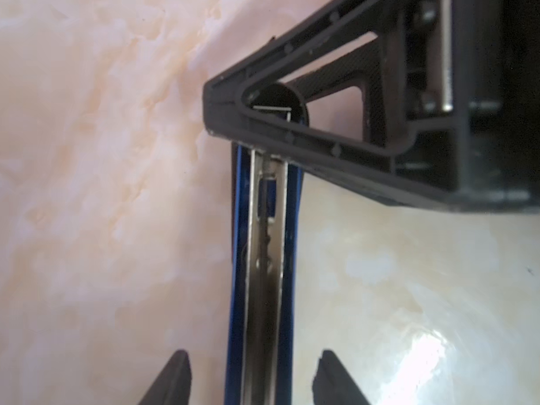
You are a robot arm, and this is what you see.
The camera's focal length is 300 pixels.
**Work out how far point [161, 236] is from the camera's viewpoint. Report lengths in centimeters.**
14.2 centimeters

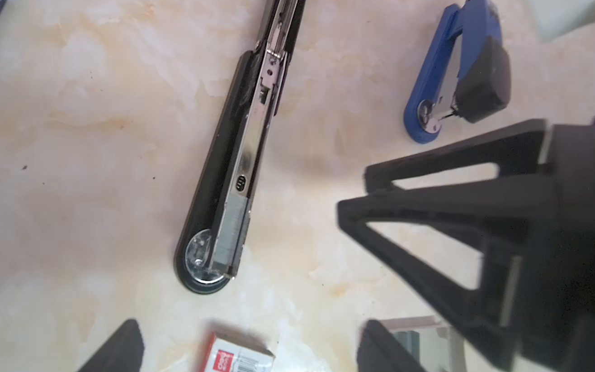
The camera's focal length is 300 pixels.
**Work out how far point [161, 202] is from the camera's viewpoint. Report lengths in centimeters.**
17.4 centimeters

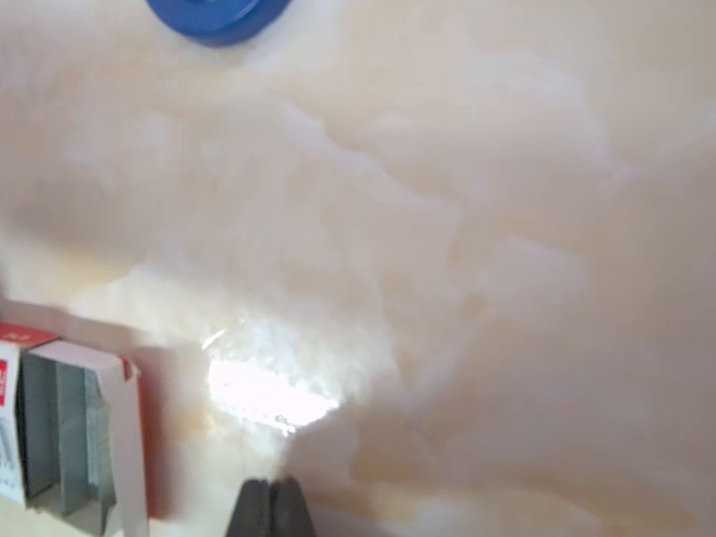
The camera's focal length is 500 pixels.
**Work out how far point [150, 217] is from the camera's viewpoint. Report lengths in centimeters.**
10.4 centimeters

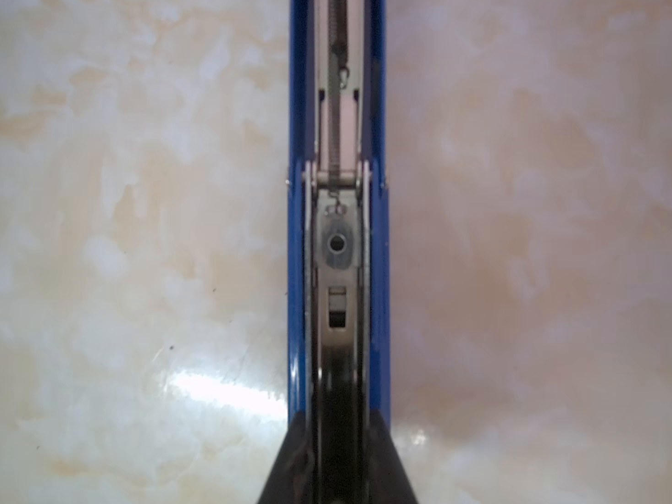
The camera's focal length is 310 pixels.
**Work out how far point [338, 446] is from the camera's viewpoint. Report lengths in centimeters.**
7.9 centimeters

